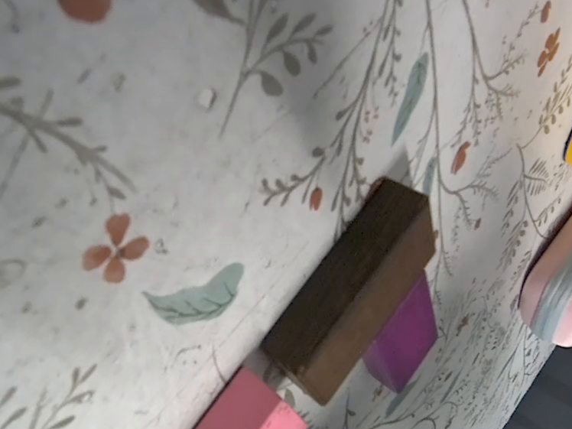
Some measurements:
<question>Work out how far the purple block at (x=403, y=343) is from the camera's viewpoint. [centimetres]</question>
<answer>It's 18.4 cm away.</answer>
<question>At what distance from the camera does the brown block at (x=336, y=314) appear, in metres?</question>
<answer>Depth: 0.138 m.</answer>
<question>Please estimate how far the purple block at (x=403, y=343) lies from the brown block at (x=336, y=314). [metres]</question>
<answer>My estimate is 0.059 m.</answer>
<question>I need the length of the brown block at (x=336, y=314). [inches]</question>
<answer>It's 2.4 in long.</answer>
